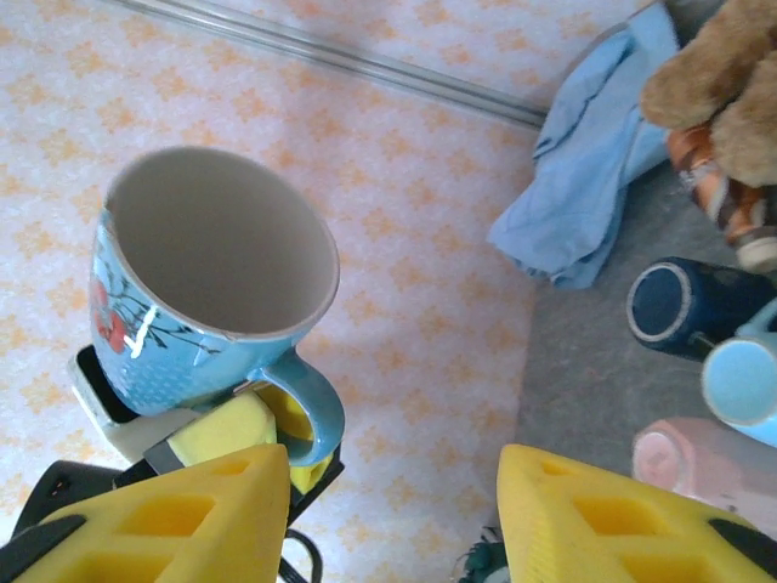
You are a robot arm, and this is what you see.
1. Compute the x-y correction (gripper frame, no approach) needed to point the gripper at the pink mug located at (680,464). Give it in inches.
right 7.7; down 7.0
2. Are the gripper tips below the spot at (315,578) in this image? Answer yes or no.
no
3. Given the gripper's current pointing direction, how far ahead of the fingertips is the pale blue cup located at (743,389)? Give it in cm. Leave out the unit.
17.2
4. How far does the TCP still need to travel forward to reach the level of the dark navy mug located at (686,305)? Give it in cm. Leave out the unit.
26.6
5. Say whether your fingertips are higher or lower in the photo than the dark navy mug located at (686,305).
lower
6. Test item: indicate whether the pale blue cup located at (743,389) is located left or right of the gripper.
right
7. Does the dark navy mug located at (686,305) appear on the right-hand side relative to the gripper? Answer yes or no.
yes
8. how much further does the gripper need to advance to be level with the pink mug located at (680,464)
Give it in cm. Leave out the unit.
16.9
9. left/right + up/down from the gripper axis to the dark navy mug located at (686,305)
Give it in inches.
right 9.3; down 4.2
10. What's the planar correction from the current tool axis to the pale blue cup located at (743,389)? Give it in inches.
right 8.7; down 4.6
